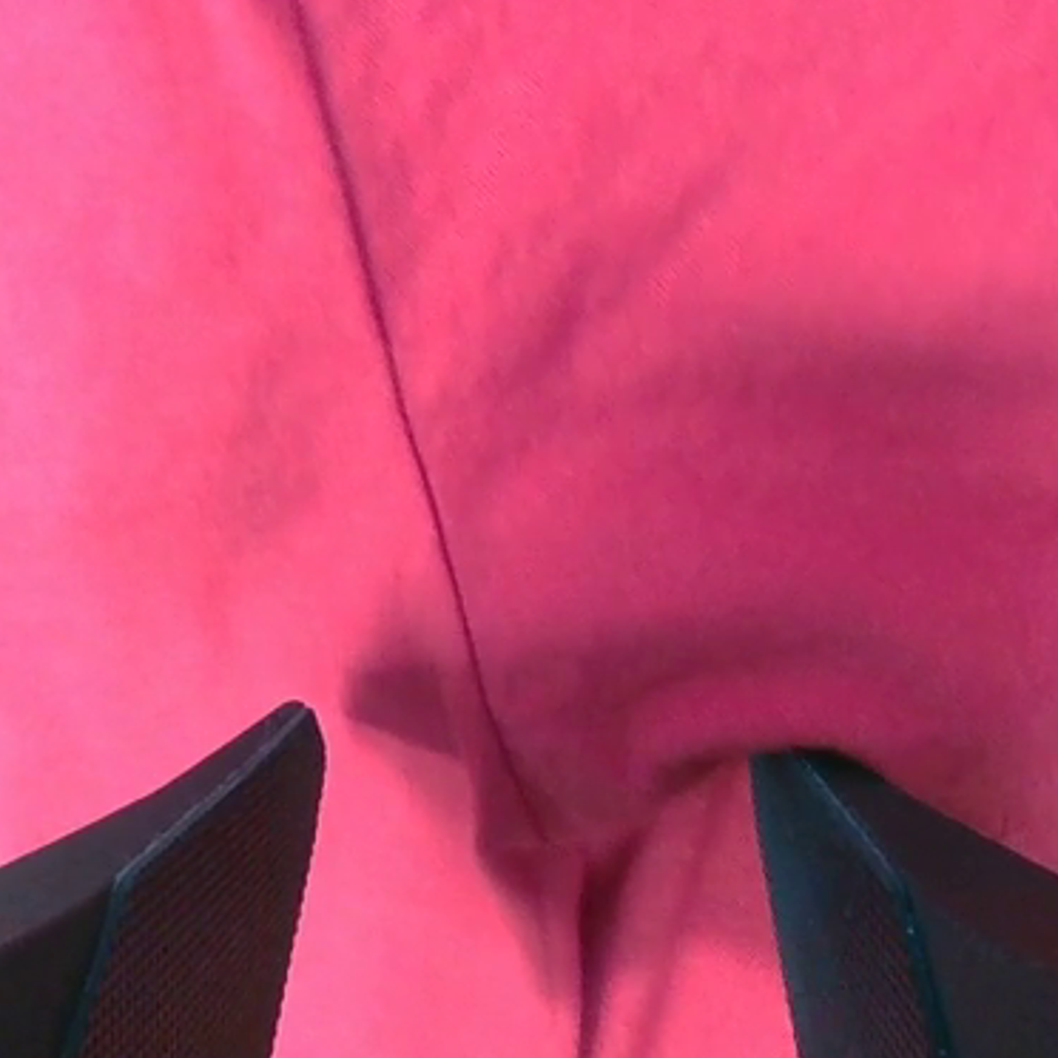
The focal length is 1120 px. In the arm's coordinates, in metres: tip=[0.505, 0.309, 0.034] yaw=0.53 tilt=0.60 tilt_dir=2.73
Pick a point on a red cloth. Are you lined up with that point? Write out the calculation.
Red cloth: at (612, 342)
Going straight down, the gripper lands at: (531, 721)
Gap right in the picture ≈ 0.011 m
Gap up in the picture ≈ 0.050 m
Picture right, in the arm's axes = (cos(yaw), sin(yaw)) = (cos(0.53), sin(0.53)) = (0.863, 0.506)
Picture up, in the arm's axes = (-sin(yaw), cos(yaw)) = (-0.506, 0.863)
Move = gap right * picture right + gap up * picture up = 0.011 * (0.863, 0.506) + 0.050 * (-0.506, 0.863) = (-0.016, 0.049) m
Target = tip + move = (0.505, 0.309) + (-0.016, 0.049) = (0.489, 0.358) m
Distance to move = sqrt((-0.016)^2 + 0.049^2) = 0.052 m
Lined up (within 0.02 m)? 0.052 >= 0.02, so no
